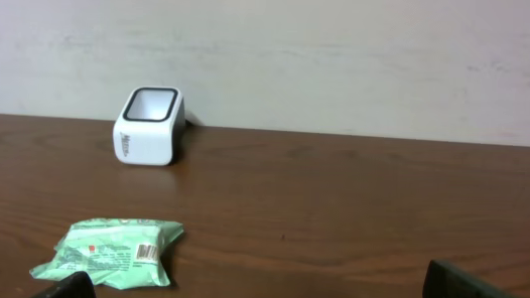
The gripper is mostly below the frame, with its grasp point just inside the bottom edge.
you're the gripper. is the mint packet less than 10 cm from your fingertips?
Answer:
no
